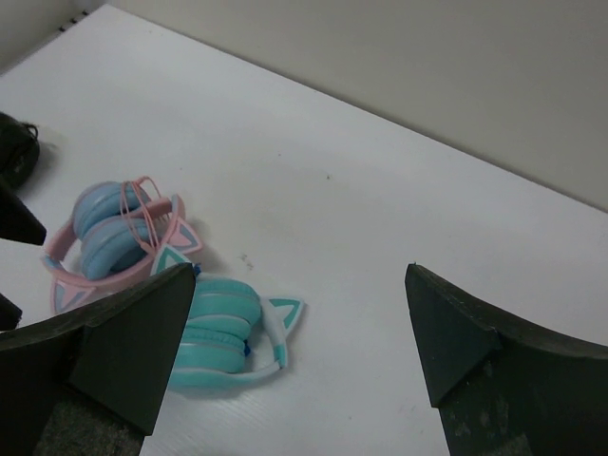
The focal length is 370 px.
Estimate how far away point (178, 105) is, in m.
0.591
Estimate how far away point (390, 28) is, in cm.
47.1
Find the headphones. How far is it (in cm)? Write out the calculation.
Position in the image: (121, 225)
Endpoints: (45, 265), (182, 203)
Size in pixels = sqrt((182 - 45)**2 + (265 - 203)**2) = 150 px
True size ~ 16.4 cm
Depth = focal length * true size / size in pixels = 370 * 16.4 / 150 = 40.5 cm
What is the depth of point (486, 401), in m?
0.081
